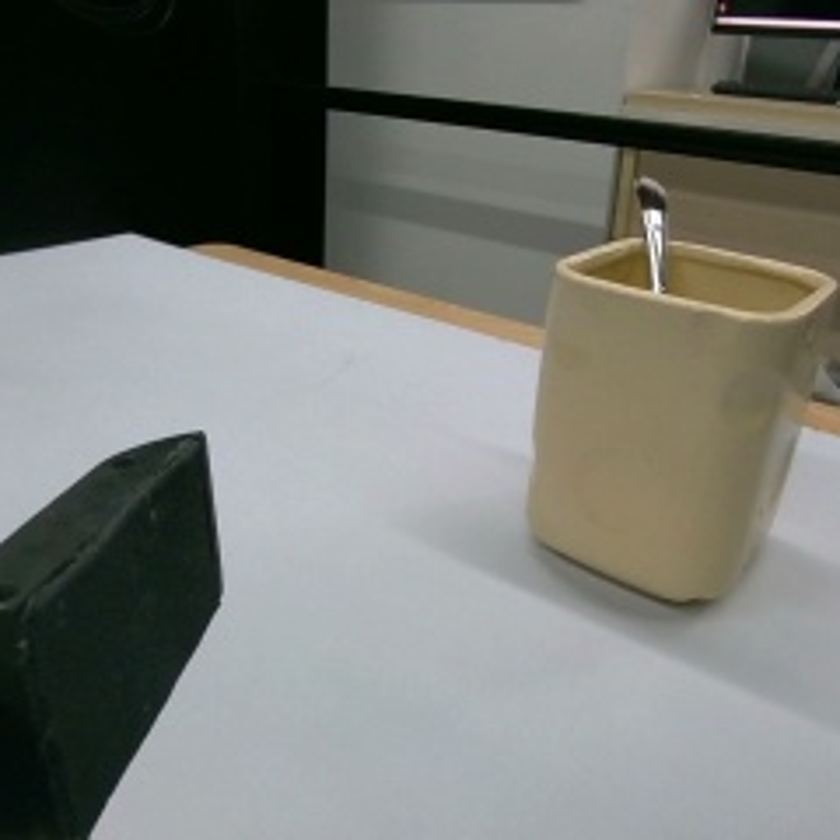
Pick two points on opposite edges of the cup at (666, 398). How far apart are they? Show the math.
Real span ≈ 13.0 cm
Edge pixels: (620, 584), (704, 248)
Apparent span = √((704 − 620)² + (584 − 248)²) = 346 px
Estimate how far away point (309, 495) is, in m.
0.32
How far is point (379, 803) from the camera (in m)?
0.19
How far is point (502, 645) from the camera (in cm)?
24.4
